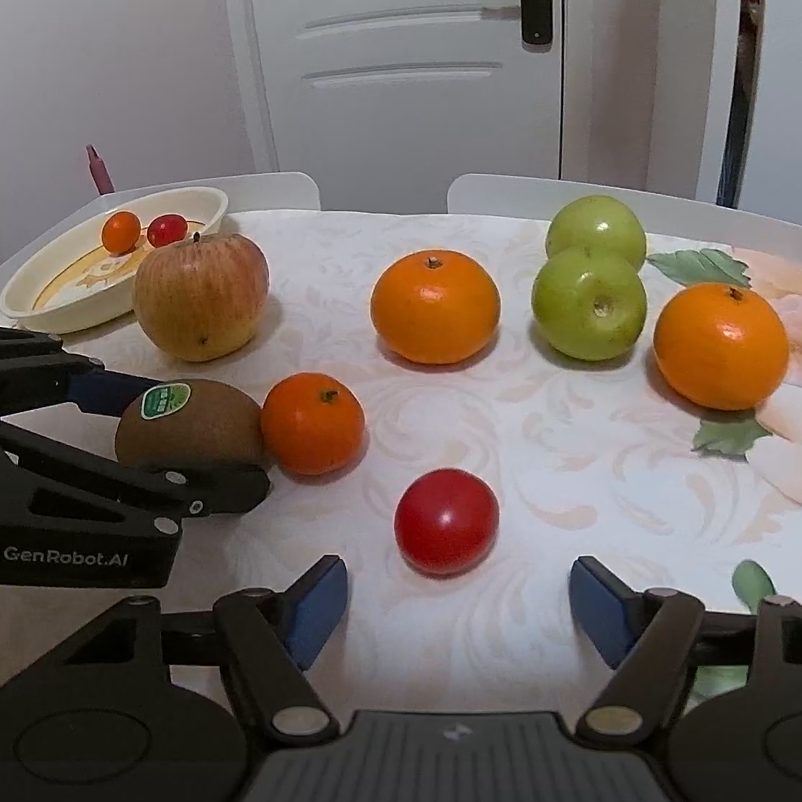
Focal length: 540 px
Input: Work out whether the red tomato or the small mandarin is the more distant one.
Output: The small mandarin
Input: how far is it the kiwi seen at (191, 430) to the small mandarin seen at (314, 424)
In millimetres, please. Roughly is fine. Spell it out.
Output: Forty-six millimetres
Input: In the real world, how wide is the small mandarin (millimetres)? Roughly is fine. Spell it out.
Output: Thirty-nine millimetres
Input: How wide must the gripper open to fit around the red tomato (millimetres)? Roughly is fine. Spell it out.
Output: Thirty-two millimetres
